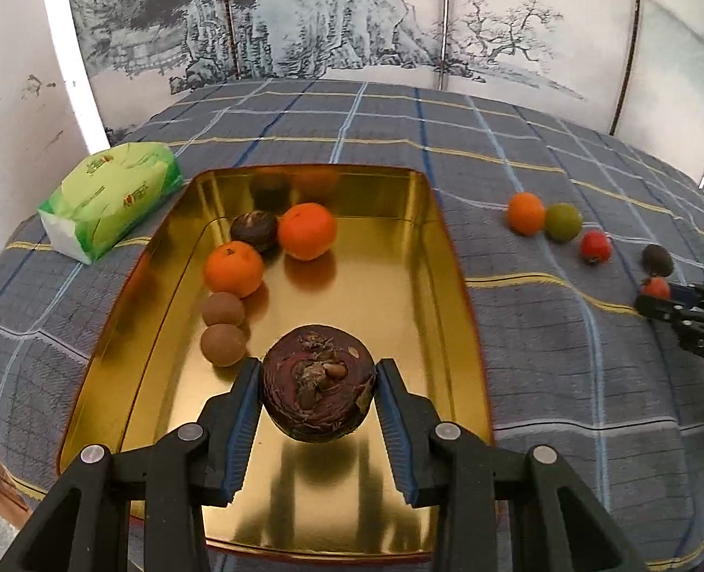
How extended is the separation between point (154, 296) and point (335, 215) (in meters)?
0.15

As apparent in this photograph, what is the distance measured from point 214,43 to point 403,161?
25.51 inches

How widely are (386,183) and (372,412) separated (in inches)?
6.47

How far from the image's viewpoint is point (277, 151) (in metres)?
0.36

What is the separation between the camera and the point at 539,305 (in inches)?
8.19

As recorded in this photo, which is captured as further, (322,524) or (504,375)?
(504,375)

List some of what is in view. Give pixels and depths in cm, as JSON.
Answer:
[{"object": "gold tin", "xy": [454, 304], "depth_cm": 17.2}, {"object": "dark fruit", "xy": [318, 384], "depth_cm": 9.8}]

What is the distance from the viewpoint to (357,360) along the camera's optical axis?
0.354ft

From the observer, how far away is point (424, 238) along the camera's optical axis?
237 millimetres

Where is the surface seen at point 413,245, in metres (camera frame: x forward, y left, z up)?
(0.250, -0.047, 0.030)

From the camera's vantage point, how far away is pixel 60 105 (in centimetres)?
61.0

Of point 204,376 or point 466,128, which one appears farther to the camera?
point 466,128

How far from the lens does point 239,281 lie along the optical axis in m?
0.20

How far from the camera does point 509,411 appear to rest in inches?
6.43

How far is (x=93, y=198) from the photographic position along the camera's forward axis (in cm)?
21.5

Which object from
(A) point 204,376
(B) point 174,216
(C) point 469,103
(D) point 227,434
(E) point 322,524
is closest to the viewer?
(D) point 227,434

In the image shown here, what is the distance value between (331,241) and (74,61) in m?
1.06

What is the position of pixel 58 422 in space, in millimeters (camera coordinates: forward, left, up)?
(128, 168, -82)
